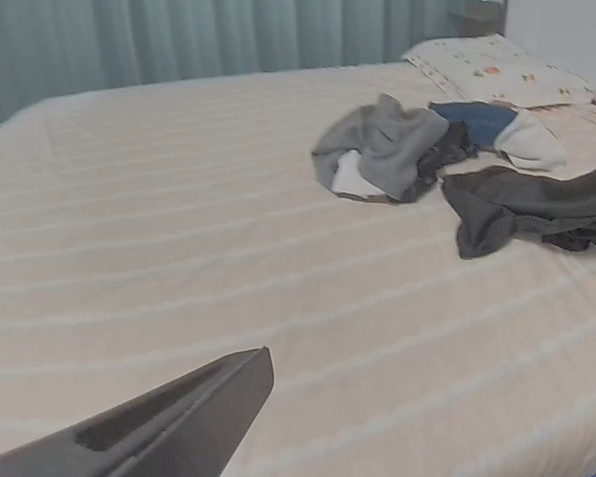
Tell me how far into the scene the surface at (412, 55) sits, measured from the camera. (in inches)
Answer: 52.8 inches.
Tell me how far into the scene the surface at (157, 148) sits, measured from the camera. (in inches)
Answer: 36.6 inches.
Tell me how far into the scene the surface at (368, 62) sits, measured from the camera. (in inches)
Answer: 66.7 inches.
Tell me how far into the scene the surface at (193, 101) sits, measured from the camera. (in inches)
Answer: 47.9 inches.
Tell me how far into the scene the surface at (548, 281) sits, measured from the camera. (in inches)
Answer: 16.8 inches.
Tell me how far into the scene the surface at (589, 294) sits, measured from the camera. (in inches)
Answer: 15.3 inches.
